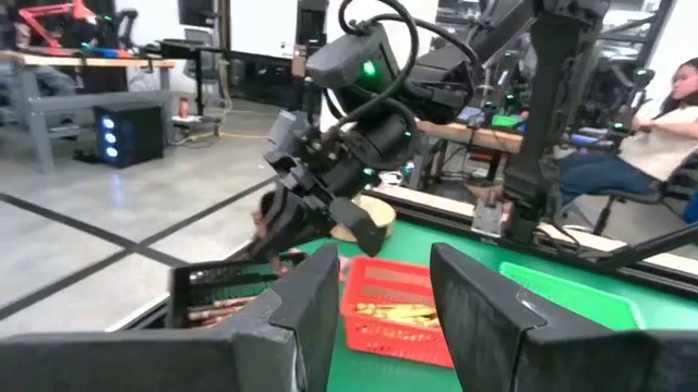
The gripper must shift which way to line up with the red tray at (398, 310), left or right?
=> I'd say right.
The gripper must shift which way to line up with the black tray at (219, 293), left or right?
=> I'd say left.
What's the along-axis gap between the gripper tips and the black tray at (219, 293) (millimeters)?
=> Still 241 mm.
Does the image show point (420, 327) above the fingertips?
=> No.
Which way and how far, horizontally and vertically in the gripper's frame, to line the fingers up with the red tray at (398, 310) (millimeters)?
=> Go 45 mm right and 215 mm down.
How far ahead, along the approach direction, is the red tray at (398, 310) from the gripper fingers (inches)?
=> The red tray at (398, 310) is 10.1 in ahead.
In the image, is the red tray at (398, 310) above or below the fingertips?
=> The red tray at (398, 310) appears below the fingertips in the image.
